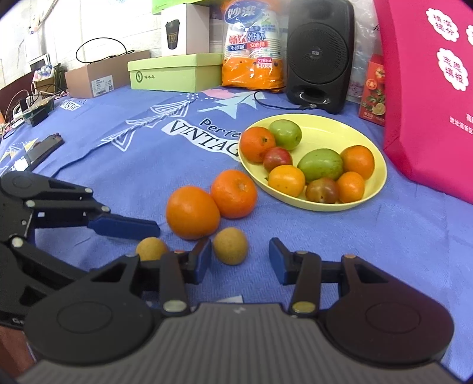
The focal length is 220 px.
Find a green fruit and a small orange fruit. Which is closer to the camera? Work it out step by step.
Green fruit: at (317, 164), depth ≈ 20.7 cm
Small orange fruit: at (192, 215), depth ≈ 15.8 cm
Comparison: 15.8 < 20.7
Closer to the camera: small orange fruit
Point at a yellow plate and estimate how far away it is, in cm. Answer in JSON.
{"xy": [321, 132], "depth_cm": 30.6}
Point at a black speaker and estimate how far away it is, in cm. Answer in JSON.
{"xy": [321, 28], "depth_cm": 28.9}
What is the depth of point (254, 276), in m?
0.148
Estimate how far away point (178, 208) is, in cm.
15.9
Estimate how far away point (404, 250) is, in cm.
15.4
